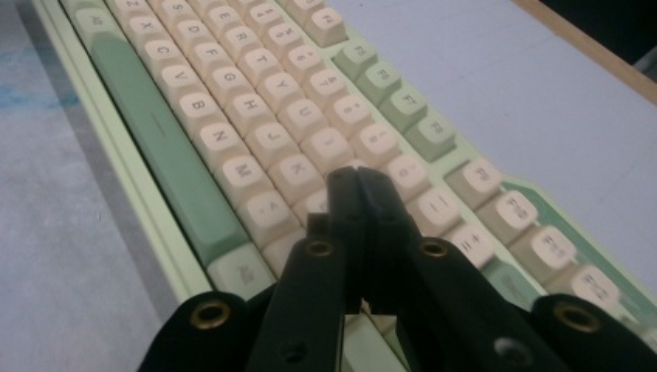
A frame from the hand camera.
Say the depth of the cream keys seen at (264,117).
145 mm

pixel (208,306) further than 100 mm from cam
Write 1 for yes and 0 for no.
0

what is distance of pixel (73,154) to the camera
149 mm

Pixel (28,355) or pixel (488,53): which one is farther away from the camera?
Pixel (488,53)

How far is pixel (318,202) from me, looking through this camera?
127 mm

